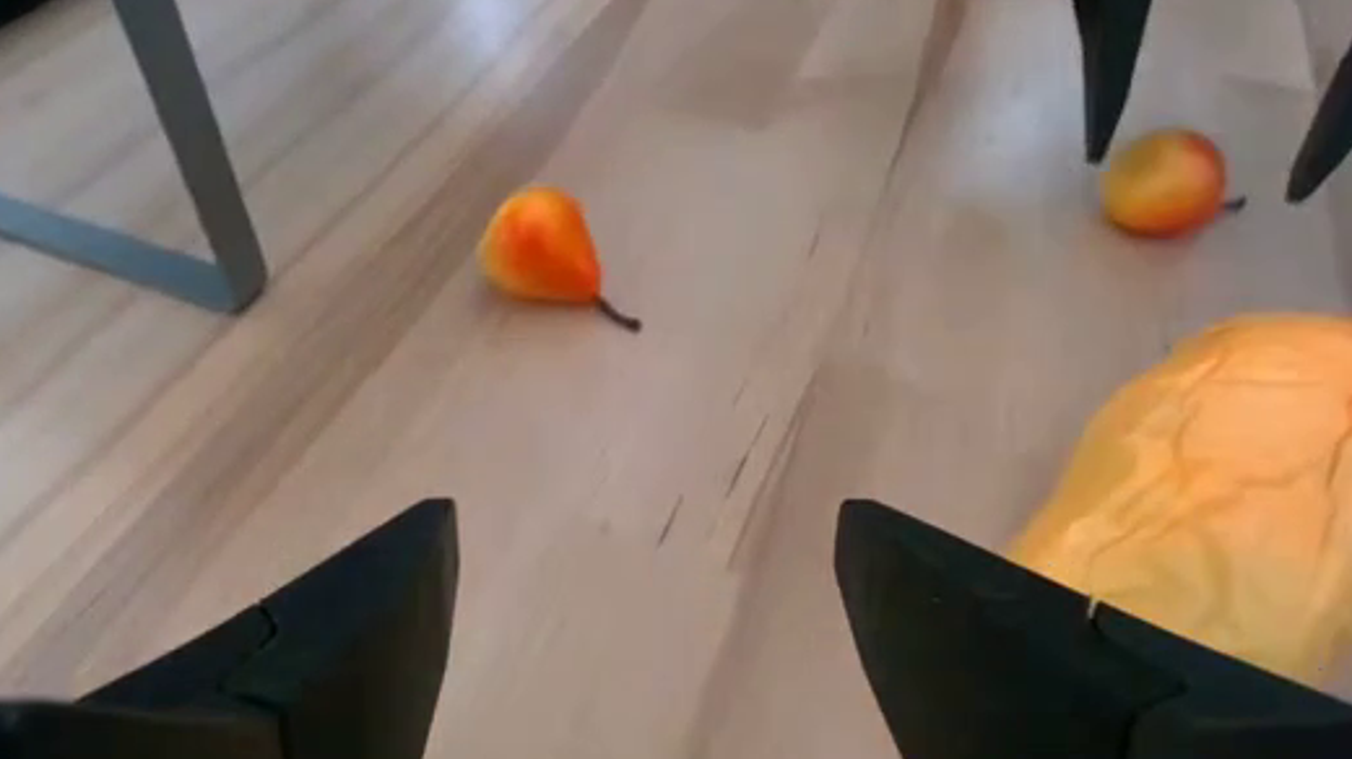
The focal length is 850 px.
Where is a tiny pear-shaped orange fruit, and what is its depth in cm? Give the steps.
Pixel: (536, 256)
Edge pixels: (556, 300), (582, 210)
Span in pixels = sqrt((582 - 556)**2 + (300 - 210)**2) = 94 px
Actual span ~ 2.6 cm
Distance from the camera = focal length * actual span / span in pixels = 850 * 2.6 / 94 = 23.5 cm
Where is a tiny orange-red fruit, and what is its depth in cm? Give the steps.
Pixel: (1168, 172)
Edge pixels: (1141, 138), (1188, 233)
Span in pixels = sqrt((1188 - 1141)**2 + (233 - 138)**2) = 106 px
Actual span ~ 3.3 cm
Distance from the camera = focal length * actual span / span in pixels = 850 * 3.3 / 106 = 26.5 cm
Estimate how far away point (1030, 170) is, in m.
0.289
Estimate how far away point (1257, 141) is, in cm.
29.7
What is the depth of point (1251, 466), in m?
0.146
